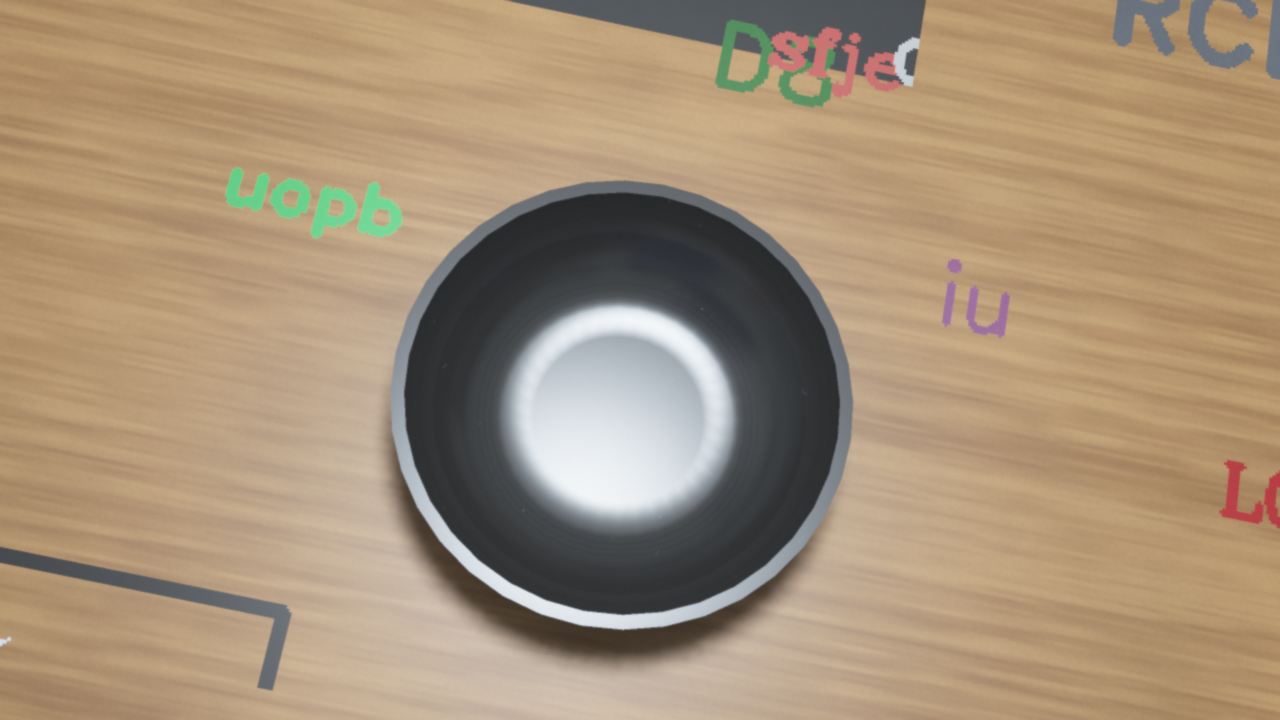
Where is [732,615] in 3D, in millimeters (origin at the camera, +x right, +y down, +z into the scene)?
(21, 59, 411)

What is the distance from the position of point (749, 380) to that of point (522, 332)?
0.055 meters

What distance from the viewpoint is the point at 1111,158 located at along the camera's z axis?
0.451m

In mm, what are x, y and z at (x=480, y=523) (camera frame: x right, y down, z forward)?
(-36, 37, 400)

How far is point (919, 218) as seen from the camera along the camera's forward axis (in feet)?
1.451

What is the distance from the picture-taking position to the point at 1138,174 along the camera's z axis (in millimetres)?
450

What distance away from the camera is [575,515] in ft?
1.348

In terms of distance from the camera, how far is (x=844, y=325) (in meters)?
0.433

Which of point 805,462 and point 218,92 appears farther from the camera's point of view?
point 218,92

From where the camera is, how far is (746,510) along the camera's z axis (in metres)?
0.410

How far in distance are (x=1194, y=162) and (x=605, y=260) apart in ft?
0.505

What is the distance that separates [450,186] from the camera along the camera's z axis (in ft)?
1.427

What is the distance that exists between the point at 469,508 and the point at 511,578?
0.021 metres

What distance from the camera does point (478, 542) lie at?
394mm

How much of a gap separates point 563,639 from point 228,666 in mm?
75

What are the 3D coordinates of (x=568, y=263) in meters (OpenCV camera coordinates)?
(-0.017, -0.023, 0.422)

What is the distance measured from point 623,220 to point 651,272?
0.015m

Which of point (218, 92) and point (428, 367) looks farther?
point (218, 92)

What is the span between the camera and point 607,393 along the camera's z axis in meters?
0.419

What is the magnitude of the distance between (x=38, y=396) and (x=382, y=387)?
0.079m
